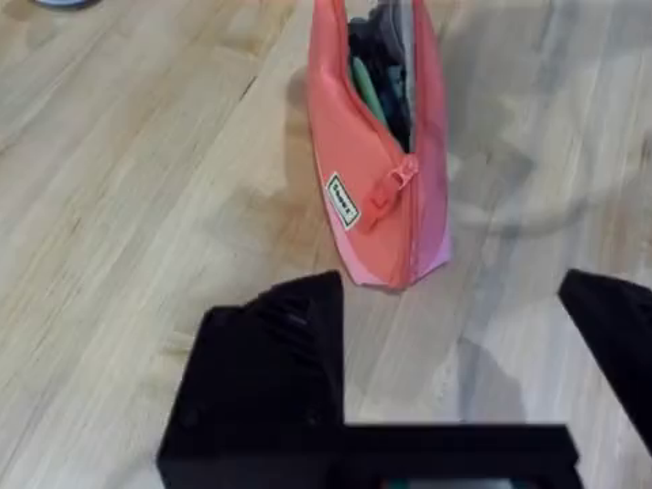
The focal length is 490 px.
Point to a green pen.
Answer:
(370,90)

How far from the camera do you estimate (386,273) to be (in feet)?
1.066

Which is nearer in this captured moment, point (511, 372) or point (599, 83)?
point (511, 372)

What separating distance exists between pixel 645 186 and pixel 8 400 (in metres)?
0.497

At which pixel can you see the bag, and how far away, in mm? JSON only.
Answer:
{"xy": [372, 177], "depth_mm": 304}

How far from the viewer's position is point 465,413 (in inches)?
12.82

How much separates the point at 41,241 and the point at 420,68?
0.291 m

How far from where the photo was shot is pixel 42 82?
0.413 m

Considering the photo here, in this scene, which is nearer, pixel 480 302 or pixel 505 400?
pixel 505 400

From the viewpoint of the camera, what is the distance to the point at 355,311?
34.9cm

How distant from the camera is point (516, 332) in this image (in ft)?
1.149

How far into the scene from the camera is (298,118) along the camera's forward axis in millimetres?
413

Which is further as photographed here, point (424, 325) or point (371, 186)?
point (424, 325)

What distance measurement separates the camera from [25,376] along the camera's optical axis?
320 mm

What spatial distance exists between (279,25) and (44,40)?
200mm

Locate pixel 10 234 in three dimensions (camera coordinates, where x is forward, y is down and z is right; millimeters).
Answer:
(358, -7, -224)

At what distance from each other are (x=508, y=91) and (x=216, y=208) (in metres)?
0.276

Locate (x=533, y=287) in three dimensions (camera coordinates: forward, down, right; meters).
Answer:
(0.364, 0.032, 0.155)

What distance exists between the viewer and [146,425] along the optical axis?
312 mm
